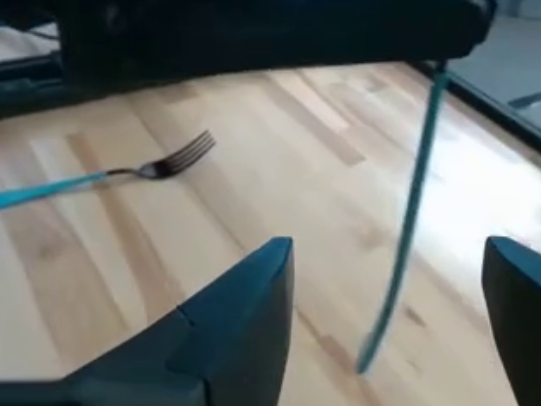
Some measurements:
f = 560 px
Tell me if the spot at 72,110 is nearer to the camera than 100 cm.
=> yes
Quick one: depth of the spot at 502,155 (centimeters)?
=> 56.8 cm
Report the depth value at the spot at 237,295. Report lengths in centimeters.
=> 8.1 cm
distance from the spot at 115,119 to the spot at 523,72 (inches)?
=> 102.0 in
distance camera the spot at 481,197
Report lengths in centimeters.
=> 51.1 cm
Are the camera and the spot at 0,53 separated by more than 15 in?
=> yes
